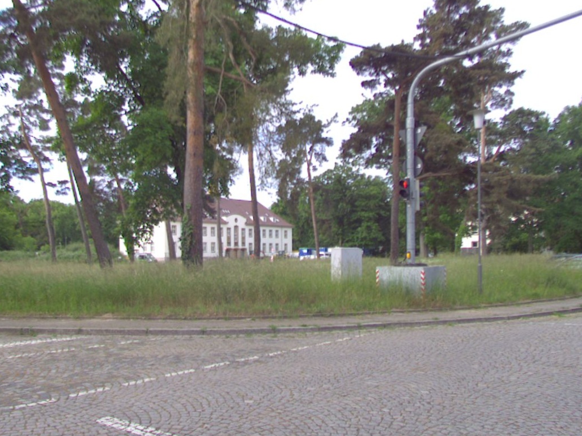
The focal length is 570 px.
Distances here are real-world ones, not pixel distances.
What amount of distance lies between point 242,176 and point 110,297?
721cm

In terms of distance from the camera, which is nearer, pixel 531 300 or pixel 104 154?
pixel 531 300

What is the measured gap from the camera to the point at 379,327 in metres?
12.6

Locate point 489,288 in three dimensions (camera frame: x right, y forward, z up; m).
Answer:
(5.62, 16.71, -1.97)

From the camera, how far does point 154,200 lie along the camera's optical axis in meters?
25.7

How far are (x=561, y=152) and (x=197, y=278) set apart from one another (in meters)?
81.7

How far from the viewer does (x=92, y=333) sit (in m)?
11.2

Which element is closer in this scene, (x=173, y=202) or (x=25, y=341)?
(x=25, y=341)

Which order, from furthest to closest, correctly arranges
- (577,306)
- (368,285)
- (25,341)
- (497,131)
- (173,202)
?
(497,131) > (173,202) > (577,306) > (368,285) > (25,341)

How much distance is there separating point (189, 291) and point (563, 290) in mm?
12285

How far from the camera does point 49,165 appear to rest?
5922 cm

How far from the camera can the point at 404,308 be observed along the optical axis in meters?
14.6

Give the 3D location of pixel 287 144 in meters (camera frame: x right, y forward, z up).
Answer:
(-0.14, 15.68, 1.95)

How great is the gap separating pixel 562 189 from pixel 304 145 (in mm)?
77195

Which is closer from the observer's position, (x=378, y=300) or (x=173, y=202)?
(x=378, y=300)

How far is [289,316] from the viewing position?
43.5ft

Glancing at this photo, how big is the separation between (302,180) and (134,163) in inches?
516

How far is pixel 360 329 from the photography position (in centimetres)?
1235

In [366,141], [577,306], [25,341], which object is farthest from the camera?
[366,141]

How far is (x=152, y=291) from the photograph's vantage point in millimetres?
13367

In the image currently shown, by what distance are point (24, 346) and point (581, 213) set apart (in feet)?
281

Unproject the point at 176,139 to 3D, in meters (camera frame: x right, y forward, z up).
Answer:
(-4.90, 23.86, 3.23)

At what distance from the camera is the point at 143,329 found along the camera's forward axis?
11.5m
